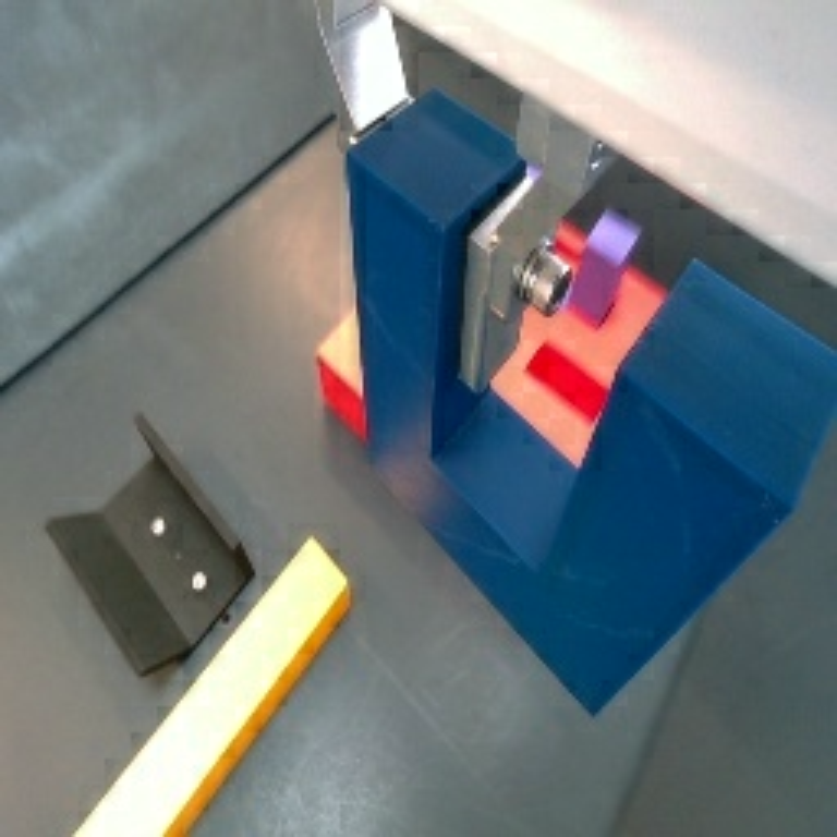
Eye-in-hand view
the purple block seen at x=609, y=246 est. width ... 2.8 centimeters
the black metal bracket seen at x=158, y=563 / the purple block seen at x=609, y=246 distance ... 38.6 centimeters
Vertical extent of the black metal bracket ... 4.9 centimeters
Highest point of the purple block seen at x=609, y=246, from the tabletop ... 10.7 centimeters
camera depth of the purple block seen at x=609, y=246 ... 38.6 centimeters
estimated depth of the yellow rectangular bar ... 29.5 centimeters
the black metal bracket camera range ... 38.3 centimeters
